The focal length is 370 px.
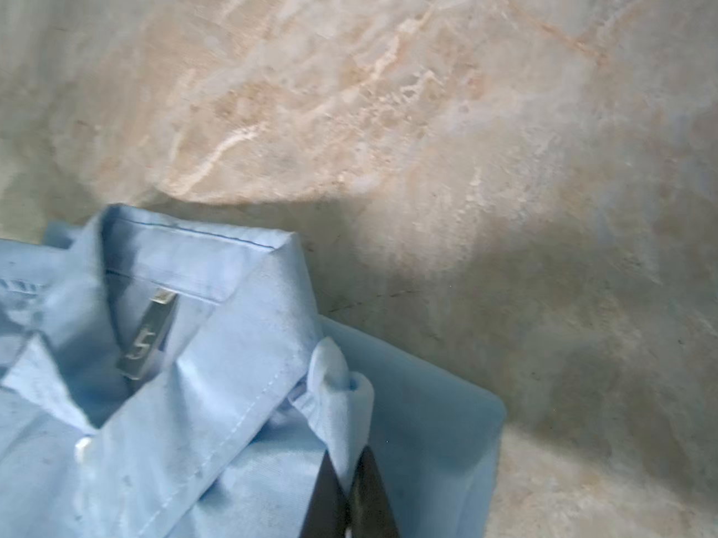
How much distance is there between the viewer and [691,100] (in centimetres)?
12.7

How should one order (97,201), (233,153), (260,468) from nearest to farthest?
(260,468)
(233,153)
(97,201)

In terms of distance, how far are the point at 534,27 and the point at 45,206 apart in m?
0.33

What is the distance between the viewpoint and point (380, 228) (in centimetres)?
16.4

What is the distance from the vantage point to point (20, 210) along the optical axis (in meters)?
0.28

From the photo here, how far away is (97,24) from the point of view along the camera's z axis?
27.8cm

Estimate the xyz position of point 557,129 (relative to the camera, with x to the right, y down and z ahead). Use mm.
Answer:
(75, -50, 142)

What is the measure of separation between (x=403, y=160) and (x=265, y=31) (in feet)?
0.39

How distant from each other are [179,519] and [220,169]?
0.507 feet

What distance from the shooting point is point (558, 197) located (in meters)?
0.14

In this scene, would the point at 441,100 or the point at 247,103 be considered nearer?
the point at 441,100

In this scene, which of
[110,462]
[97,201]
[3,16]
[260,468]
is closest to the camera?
[260,468]

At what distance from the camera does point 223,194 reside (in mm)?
202

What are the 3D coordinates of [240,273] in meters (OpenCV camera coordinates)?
(-0.050, 0.002, 0.156)

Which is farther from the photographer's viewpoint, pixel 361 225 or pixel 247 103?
pixel 247 103

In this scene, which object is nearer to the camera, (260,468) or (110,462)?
(260,468)

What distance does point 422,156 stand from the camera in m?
0.16

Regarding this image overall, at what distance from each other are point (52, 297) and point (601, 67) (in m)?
0.26

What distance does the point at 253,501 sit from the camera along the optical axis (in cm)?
11.9

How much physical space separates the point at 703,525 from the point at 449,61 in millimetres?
172

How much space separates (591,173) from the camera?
136mm

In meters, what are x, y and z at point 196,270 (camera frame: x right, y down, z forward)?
(-0.073, 0.000, 0.166)

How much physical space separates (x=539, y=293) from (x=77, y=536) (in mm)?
203
